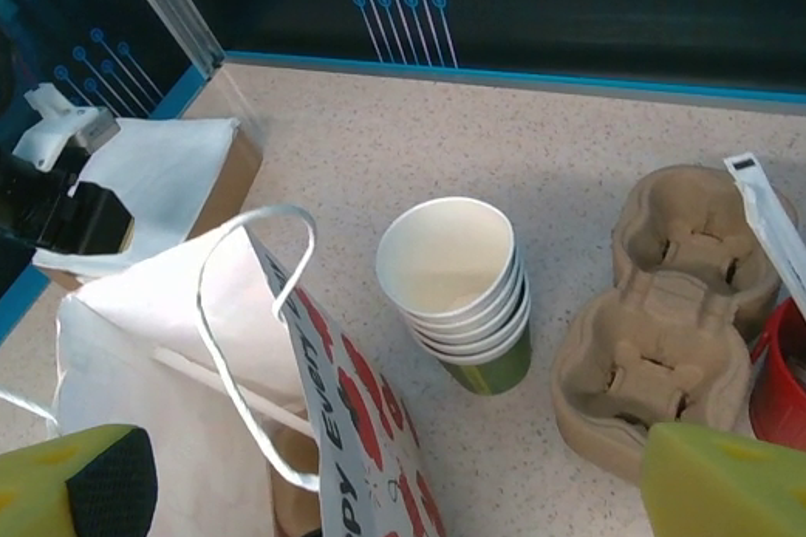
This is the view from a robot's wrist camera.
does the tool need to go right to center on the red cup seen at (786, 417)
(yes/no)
yes
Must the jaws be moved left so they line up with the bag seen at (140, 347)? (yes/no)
yes
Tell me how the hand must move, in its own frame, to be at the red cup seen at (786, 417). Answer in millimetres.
right by 235, down by 184, forward by 201
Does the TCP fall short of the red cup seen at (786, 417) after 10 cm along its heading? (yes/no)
yes
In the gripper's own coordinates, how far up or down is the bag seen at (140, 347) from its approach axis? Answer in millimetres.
down by 155
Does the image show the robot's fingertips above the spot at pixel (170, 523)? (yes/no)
yes
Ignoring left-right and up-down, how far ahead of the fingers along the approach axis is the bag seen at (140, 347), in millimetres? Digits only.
228
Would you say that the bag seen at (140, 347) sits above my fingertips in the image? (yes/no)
yes
